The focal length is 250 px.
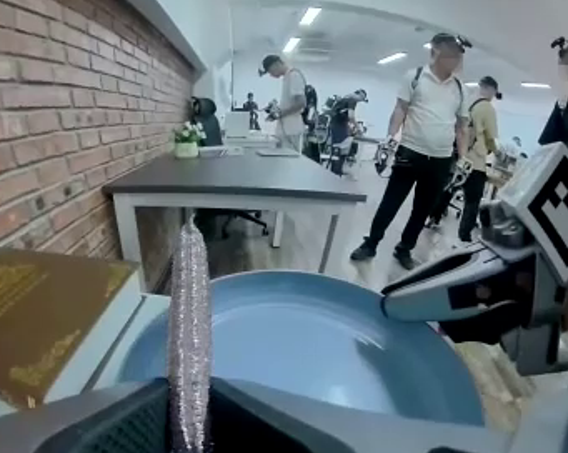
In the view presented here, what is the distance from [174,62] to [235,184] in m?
1.448

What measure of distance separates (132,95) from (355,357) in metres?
1.210

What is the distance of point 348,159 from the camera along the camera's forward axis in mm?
4978

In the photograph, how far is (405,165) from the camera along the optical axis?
2.103 metres

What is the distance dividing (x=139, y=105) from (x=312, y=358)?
123.3cm

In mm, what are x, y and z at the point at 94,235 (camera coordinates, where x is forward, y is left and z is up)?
(633, 585, -16)

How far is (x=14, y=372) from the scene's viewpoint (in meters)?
0.079

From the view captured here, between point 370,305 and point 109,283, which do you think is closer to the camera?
point 109,283

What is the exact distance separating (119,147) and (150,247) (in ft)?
1.949

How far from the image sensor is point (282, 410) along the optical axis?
7.3cm

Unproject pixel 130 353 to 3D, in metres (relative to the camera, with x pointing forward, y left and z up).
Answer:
(0.135, 0.100, -0.089)

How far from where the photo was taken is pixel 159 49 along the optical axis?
1.235 metres

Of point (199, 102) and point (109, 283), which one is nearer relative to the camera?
point (109, 283)

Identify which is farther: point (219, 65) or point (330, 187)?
point (219, 65)

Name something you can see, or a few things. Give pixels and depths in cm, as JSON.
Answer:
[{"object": "plate", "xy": [355, 343], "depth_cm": 23.3}, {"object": "scrubber", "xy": [189, 327], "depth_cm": 10.0}, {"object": "desk", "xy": [239, 177], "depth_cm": 89.5}]

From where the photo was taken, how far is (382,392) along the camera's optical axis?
0.645ft

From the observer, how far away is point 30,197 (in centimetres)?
36.0

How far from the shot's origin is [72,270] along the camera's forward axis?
7.25 inches
